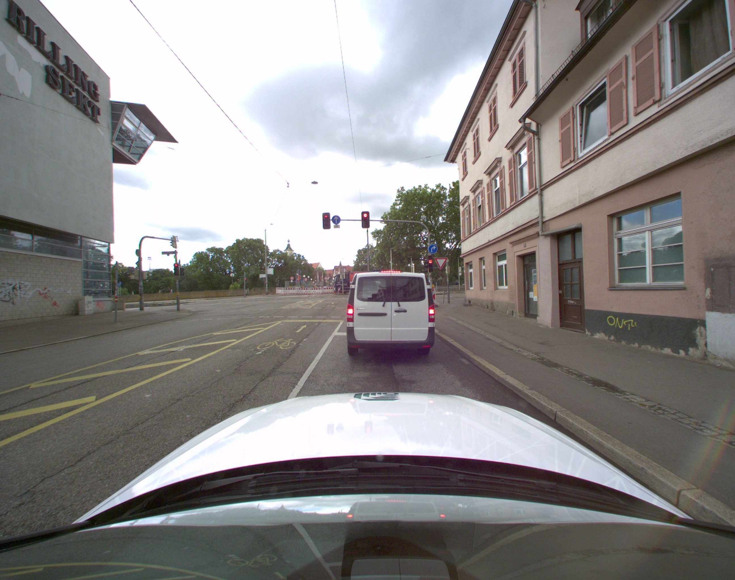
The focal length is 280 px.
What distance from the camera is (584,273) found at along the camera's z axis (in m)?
7.58

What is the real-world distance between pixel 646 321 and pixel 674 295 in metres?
0.79

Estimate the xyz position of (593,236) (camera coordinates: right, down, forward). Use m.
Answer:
(5.83, -1.36, 7.25)

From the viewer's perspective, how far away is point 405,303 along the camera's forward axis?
5.58m

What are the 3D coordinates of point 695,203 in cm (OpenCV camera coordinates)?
(586, -153, 499)

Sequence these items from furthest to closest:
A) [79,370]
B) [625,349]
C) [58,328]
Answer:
[58,328], [625,349], [79,370]

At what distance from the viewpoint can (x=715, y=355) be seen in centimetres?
471

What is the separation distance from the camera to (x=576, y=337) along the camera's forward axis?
24.1 ft

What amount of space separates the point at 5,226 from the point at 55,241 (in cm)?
255

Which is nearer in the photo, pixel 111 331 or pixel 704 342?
pixel 704 342

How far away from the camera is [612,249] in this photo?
270 inches

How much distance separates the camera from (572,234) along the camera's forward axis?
27.3 ft

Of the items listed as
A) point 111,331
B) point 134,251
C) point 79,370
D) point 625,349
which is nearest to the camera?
point 79,370

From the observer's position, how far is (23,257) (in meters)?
13.5

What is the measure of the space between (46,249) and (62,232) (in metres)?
1.21

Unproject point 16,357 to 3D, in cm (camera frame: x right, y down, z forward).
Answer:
(-909, 174, 703)

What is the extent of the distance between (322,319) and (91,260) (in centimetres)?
1668

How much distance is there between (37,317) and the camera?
46.0ft

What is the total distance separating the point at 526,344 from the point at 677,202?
3938 mm

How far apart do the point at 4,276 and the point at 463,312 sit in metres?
21.6

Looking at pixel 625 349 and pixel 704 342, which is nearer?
pixel 704 342

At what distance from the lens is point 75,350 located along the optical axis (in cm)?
724

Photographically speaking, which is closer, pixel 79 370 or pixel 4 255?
pixel 79 370
